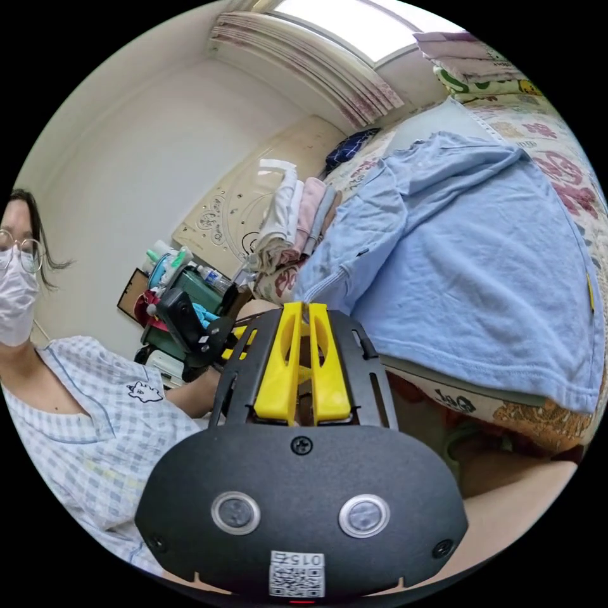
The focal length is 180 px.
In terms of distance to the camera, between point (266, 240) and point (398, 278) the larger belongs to point (266, 240).
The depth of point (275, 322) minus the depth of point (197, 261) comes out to -108.4 centimeters.
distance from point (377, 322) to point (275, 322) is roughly 18.3 centimeters
